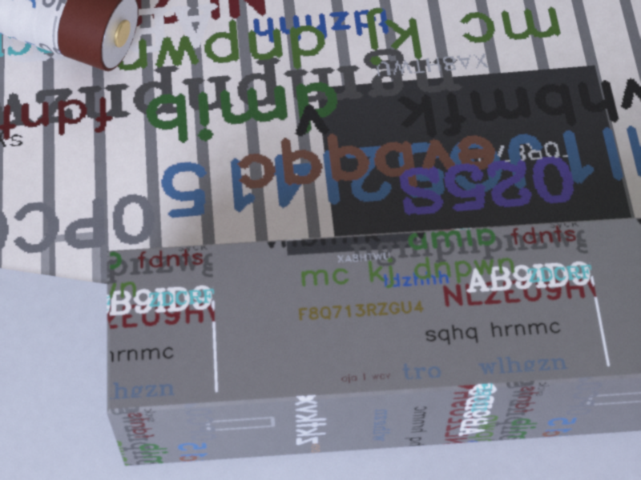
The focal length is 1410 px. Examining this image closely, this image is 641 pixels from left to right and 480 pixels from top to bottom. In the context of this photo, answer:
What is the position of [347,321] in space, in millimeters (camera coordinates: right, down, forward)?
(7, 21, 367)

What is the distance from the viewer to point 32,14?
440 millimetres

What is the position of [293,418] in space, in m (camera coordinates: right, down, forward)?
(-0.007, 0.046, 0.367)

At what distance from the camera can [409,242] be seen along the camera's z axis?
14.90 inches

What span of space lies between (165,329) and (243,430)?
34 millimetres

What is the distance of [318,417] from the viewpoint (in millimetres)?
367

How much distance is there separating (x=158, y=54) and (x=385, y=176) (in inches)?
3.41

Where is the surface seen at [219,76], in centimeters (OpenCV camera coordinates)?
(-3.3, -5.3, 45.4)

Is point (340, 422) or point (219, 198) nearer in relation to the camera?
point (340, 422)

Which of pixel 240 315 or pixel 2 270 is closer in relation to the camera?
pixel 240 315

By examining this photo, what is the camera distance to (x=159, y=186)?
0.43 m

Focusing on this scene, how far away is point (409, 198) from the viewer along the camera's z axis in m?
0.43

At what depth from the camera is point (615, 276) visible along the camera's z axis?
373mm

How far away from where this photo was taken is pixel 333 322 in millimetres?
367

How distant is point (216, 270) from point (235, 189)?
0.209 ft

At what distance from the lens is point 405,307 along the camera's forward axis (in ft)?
1.21

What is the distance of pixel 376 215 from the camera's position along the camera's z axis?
0.43 m

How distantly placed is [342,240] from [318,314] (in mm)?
23

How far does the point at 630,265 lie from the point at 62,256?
0.17 meters

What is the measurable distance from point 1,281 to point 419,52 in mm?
152
